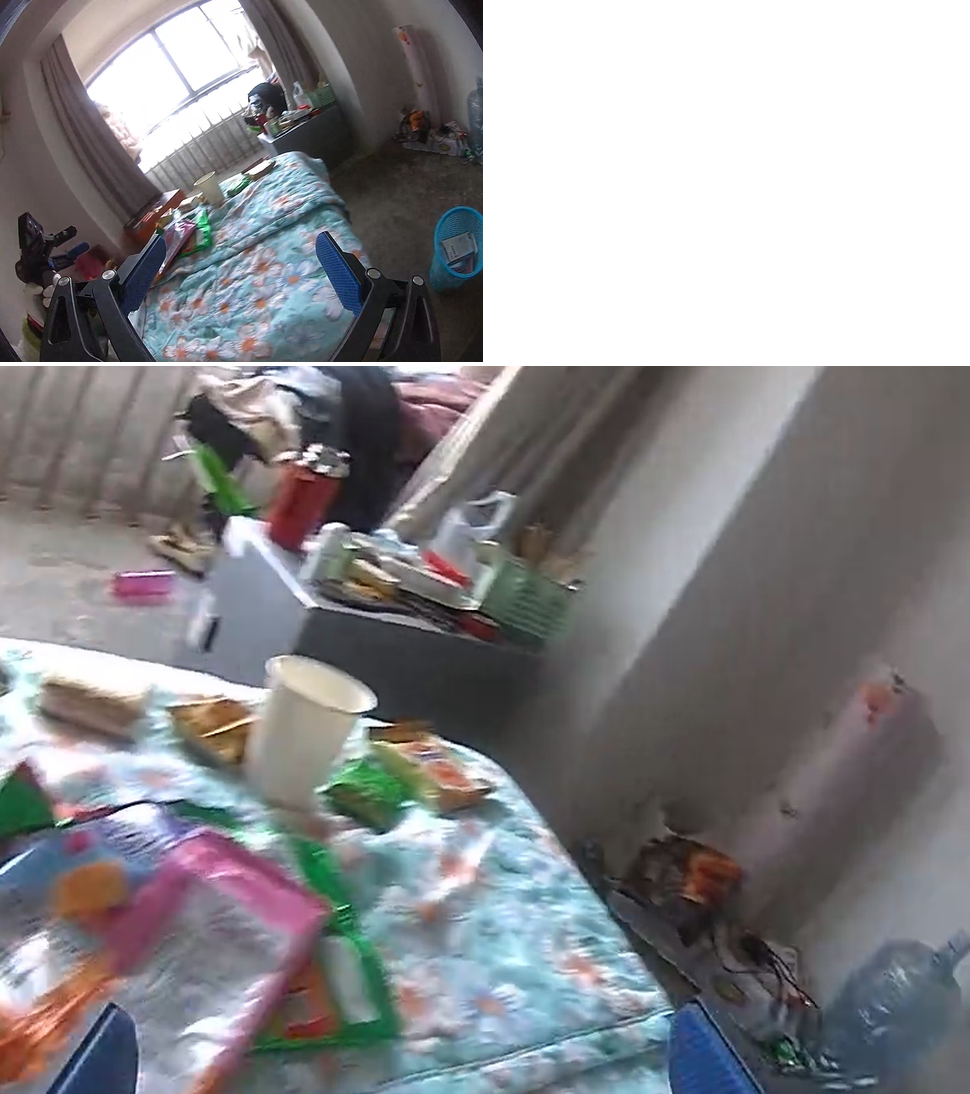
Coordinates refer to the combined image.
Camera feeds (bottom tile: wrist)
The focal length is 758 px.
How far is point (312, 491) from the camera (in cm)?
121.5
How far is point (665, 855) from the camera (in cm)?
159.1
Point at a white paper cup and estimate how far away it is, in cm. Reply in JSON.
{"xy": [307, 736], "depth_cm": 47.2}
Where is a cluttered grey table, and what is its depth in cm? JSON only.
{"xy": [391, 608], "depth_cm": 124.1}
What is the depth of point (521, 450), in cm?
144.8
